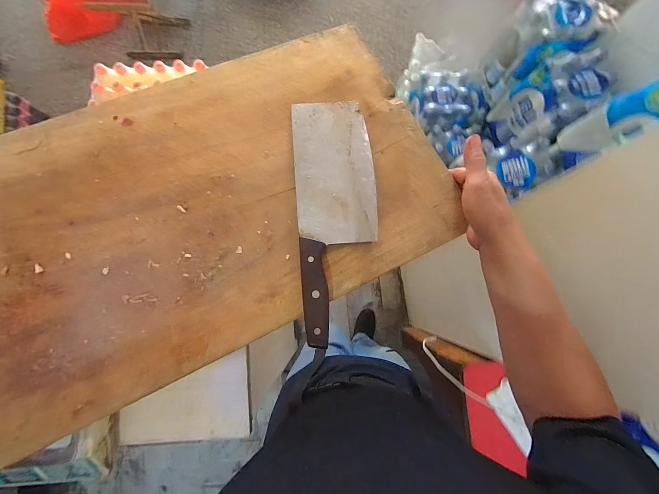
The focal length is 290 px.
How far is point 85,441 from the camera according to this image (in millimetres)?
595

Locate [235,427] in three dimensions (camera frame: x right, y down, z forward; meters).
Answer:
(-0.212, 0.409, 0.655)

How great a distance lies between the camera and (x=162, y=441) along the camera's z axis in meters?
0.661

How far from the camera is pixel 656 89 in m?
0.488

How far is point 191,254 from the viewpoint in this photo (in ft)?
1.215

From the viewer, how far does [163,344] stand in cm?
34.4

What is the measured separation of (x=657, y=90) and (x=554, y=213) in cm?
28.0

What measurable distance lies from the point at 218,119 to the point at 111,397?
37.0cm

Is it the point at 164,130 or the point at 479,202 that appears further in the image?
the point at 164,130

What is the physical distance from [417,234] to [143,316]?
0.356 meters

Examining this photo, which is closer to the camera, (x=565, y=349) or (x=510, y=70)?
(x=565, y=349)

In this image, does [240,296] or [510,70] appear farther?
[510,70]

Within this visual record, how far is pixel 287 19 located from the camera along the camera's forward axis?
1754 mm

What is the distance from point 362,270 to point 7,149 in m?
0.482

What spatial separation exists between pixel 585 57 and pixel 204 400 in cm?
129.9

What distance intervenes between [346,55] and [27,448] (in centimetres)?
62.4

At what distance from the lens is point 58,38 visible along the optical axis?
1606mm

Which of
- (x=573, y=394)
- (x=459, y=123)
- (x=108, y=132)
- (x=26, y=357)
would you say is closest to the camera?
(x=573, y=394)

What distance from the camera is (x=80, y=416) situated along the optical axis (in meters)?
0.326

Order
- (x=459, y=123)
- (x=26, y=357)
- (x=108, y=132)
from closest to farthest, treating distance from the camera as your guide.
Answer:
(x=26, y=357) → (x=108, y=132) → (x=459, y=123)

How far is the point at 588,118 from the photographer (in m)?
0.612

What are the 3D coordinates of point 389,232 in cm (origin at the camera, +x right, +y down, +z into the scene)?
(7.9, -1.9, 38.2)

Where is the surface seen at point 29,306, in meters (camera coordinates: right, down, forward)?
(-0.363, 0.072, 0.351)
